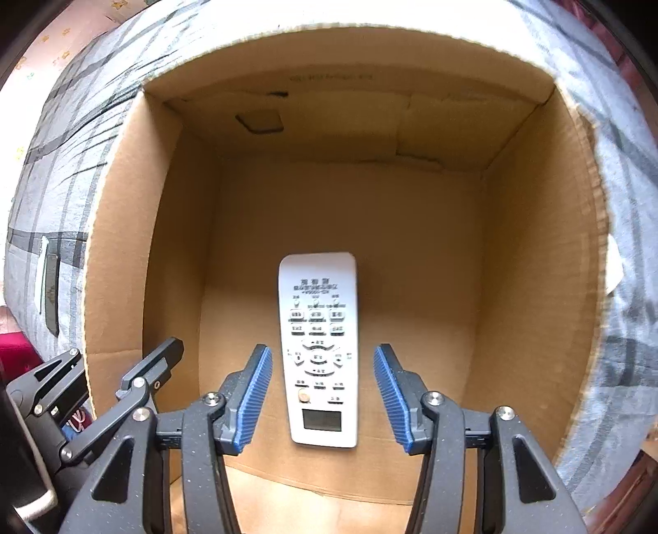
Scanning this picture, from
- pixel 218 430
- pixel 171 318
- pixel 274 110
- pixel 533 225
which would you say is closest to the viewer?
pixel 218 430

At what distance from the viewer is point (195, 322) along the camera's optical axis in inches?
7.20

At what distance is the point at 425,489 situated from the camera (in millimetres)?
39

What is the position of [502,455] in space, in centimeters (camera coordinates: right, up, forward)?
(4.8, -4.6, 4.4)

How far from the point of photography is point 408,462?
0.512 ft

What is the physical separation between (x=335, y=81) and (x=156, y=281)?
0.15 m

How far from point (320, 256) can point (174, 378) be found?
140 millimetres

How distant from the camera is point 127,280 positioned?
10.8 cm

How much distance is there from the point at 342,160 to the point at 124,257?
0.16m

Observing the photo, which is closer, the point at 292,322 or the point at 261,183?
the point at 292,322

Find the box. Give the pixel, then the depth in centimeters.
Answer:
[123, 246], 10.3 centimeters

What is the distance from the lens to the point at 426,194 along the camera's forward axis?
0.522ft

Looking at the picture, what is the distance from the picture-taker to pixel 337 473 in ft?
0.55

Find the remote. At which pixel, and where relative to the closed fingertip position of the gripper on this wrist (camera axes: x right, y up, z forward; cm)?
(317, 349), offset (-0.5, -0.3, 2.2)

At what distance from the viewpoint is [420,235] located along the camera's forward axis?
0.16 metres

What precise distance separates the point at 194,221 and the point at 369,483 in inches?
9.93

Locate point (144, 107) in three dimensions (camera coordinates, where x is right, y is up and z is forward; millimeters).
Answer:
(-103, 102, 90)

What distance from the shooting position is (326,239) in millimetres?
171

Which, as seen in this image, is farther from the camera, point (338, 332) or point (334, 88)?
point (338, 332)
